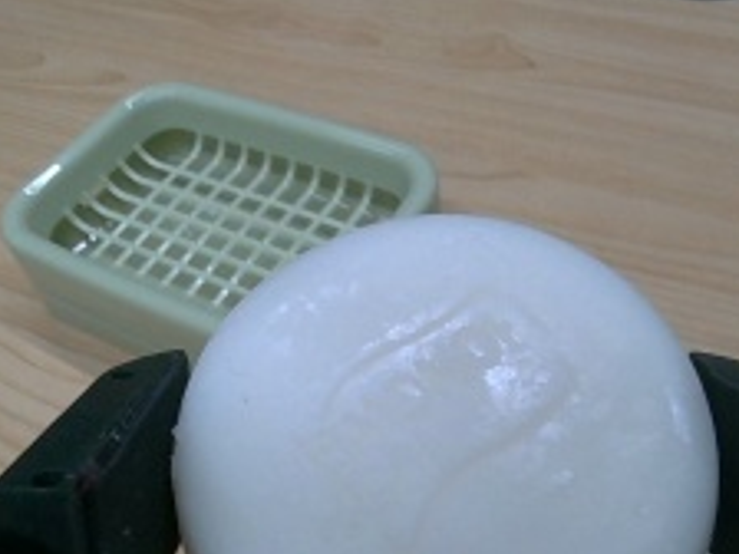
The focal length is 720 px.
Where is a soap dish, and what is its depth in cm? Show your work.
Position in the image: (209, 183)
Opposite edges: (46, 298), (329, 122)
Span in the image = √((329 - 46)² + (298 - 122)²) = 333 px
True span ≈ 10.3 cm
Depth = focal length · true span / span in the image = 720 · 10.3 / 333 = 22.3 cm
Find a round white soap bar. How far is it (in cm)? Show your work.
Position in the image: (447, 463)
Opposite edges: (176, 476), (714, 476)
Span in the image = 714 - 176 = 538 px
True span ≈ 5.7 cm
Depth = focal length · true span / span in the image = 720 · 5.7 / 538 = 7.6 cm
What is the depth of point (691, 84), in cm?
26.6
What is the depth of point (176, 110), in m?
0.25
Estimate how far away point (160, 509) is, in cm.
8.1
